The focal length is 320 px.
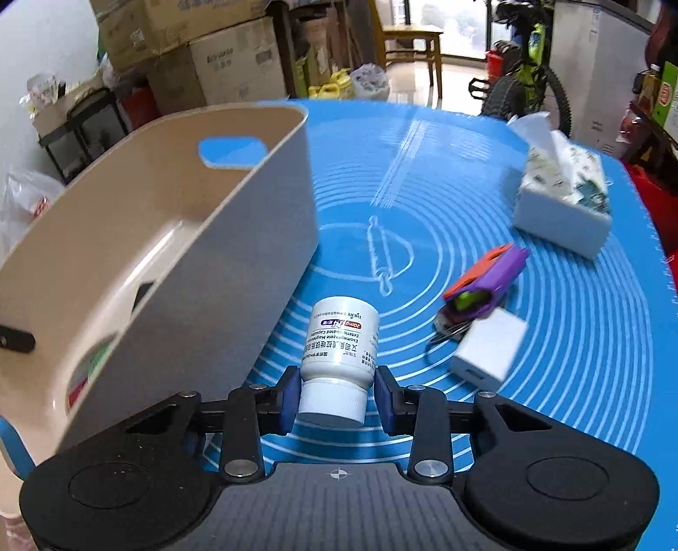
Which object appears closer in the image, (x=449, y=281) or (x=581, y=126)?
(x=449, y=281)

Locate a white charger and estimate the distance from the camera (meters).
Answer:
(489, 349), 0.172 meters

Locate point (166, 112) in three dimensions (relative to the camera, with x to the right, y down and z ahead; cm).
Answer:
(-55.5, -54.4, 84.8)

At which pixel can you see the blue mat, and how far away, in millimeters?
(556,364), 178 millimeters

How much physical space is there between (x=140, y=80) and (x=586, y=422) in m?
1.27

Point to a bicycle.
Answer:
(526, 83)

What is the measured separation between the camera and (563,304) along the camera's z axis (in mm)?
208

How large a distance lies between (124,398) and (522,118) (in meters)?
0.33

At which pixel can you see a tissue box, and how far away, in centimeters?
[560,200], 21.5 centimeters

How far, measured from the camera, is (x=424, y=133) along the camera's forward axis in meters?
0.39

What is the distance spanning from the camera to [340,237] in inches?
10.95

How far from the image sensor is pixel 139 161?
0.840 feet

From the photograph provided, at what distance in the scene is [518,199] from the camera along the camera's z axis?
0.796ft

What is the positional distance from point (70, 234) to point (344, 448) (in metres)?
0.28

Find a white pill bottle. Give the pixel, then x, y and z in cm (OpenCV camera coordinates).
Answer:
[340, 347], at (0.1, 2.9, 13.1)

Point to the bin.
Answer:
[211,265]

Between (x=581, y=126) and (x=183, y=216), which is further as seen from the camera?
(x=581, y=126)

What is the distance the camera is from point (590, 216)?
20.4 centimetres

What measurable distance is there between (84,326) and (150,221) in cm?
12.7

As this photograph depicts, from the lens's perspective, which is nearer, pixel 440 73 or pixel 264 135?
pixel 264 135

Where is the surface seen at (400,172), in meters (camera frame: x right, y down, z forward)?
(0.066, -0.113, 0.336)

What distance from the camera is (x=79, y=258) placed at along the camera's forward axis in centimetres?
22.2

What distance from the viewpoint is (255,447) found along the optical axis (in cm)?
6.2
